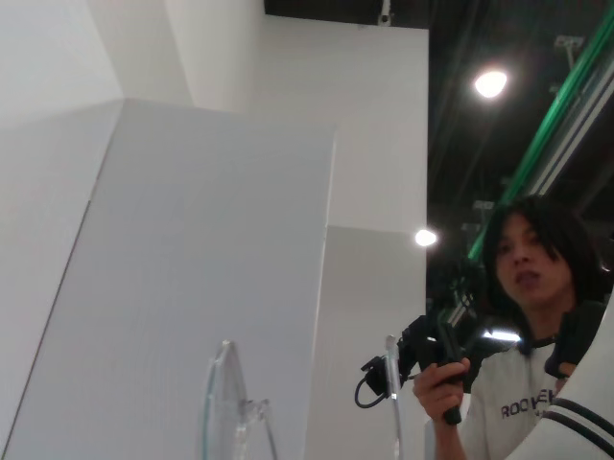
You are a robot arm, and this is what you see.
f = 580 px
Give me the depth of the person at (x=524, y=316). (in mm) 1092
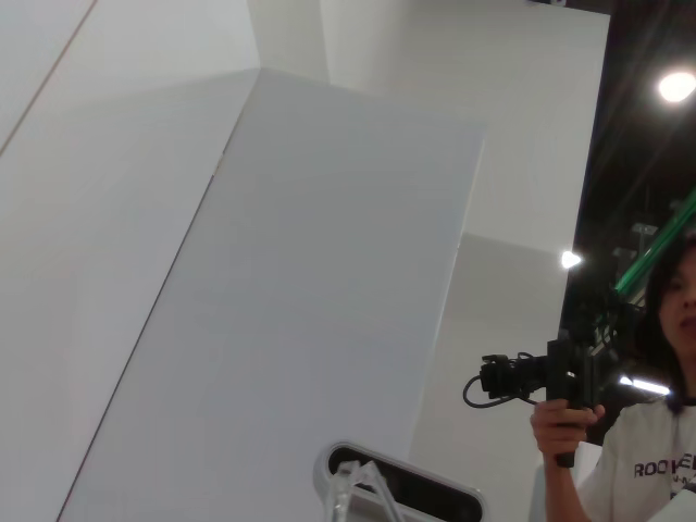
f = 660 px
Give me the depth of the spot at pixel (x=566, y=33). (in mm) 2695
